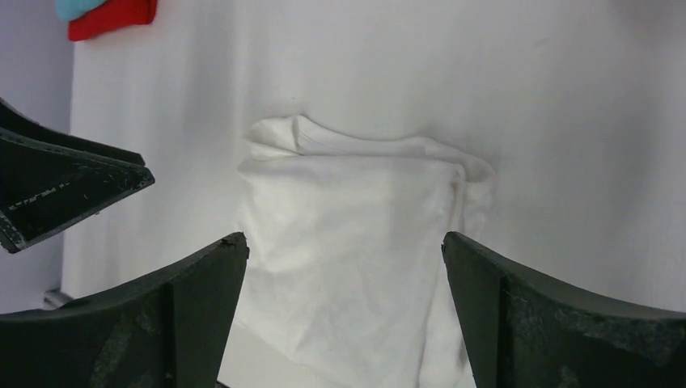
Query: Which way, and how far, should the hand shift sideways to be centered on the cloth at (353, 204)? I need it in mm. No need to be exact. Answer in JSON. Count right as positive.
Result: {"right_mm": 8}
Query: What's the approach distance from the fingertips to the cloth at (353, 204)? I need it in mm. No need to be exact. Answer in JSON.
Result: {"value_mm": 124}
